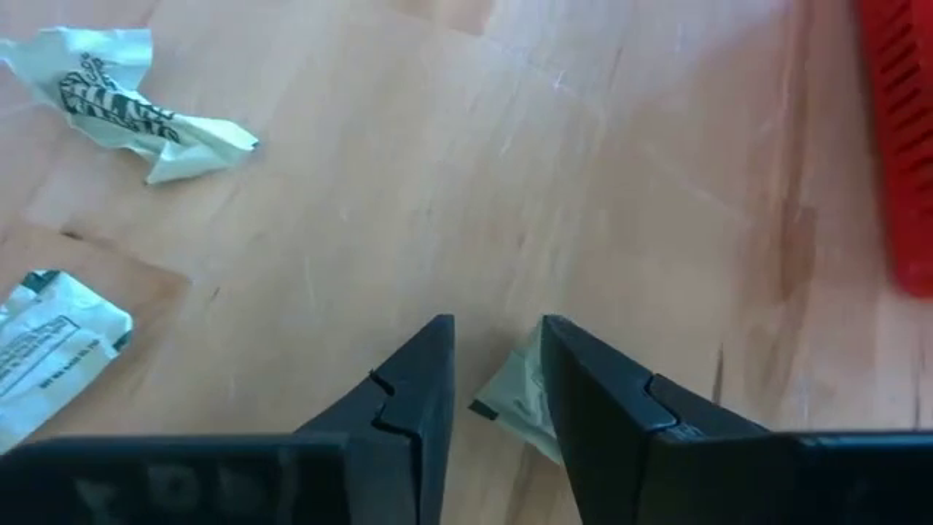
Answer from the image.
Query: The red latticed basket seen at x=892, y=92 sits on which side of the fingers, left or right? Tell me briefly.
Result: Right, judging by the image.
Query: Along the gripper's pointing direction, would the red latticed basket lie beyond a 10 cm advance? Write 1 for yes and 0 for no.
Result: 0
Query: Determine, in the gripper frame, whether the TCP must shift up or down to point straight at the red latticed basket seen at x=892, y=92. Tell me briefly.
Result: It's up.
